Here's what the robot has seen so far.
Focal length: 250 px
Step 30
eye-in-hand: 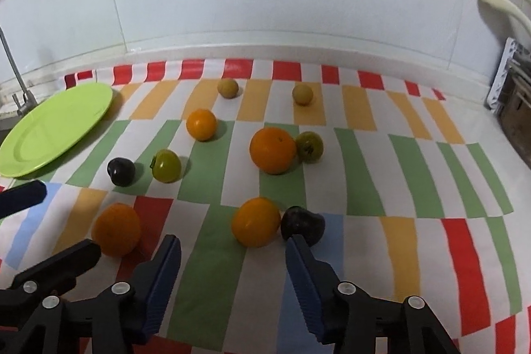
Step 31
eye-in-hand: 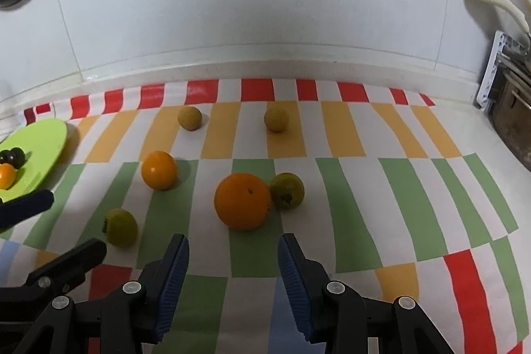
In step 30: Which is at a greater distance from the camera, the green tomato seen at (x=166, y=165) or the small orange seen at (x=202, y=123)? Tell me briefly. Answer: The small orange, by depth.
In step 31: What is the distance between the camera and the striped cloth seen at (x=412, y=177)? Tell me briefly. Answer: About 20.0 centimetres.
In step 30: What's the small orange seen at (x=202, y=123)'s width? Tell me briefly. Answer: About 3.3 centimetres across.
